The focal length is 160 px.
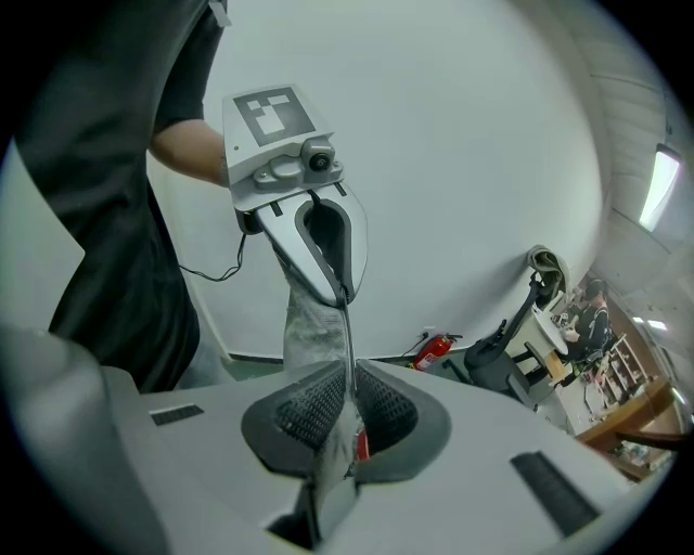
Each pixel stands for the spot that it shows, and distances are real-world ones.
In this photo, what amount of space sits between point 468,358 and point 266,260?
1.341 meters

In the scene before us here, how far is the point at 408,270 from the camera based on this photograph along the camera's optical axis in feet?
2.268

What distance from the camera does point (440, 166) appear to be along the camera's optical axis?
439mm

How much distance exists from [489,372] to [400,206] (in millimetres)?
1189

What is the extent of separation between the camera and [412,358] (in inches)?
49.00

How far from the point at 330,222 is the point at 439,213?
22.01 inches

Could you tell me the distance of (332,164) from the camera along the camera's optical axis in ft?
0.404

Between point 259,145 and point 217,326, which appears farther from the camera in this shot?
point 217,326

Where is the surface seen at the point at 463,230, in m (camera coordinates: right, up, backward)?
(0.485, 0.202, -0.600)

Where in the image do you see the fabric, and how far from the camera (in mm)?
(309, 315), 133 mm

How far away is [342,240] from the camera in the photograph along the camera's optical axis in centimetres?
15.0

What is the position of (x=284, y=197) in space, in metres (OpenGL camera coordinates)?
(-0.054, 0.067, -0.124)

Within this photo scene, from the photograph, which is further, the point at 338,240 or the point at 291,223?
the point at 338,240

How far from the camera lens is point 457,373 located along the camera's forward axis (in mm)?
1195

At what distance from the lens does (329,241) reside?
6.71 inches

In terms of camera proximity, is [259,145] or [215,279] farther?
[215,279]

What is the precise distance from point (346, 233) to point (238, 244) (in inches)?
21.43

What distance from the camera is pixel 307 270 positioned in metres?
0.128
